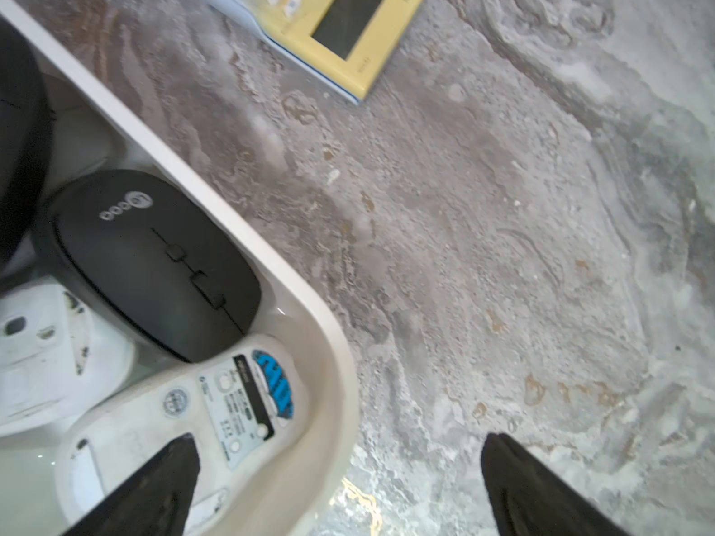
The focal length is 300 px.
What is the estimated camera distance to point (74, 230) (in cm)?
11.0

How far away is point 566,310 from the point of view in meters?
0.183

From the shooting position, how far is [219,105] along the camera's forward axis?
0.547ft

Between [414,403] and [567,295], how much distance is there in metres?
0.106

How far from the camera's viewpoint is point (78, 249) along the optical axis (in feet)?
0.359

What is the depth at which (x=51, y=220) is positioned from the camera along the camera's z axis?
109 mm

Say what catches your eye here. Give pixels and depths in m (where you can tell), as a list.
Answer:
- mouse [176, 419]: 0.127 m
- storage box [195, 185]

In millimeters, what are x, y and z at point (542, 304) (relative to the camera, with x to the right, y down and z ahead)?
(106, 20, 181)

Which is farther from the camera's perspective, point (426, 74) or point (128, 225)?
point (426, 74)

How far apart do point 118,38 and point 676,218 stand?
0.337 meters

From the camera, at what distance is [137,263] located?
0.118m

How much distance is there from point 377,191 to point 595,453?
187mm

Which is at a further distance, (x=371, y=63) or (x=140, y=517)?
(x=371, y=63)

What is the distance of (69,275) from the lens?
110 mm

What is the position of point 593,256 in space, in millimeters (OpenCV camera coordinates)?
(138, -6, 187)

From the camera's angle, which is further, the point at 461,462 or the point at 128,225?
the point at 461,462

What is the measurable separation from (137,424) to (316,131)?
16.0 centimetres

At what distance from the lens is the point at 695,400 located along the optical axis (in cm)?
18.8
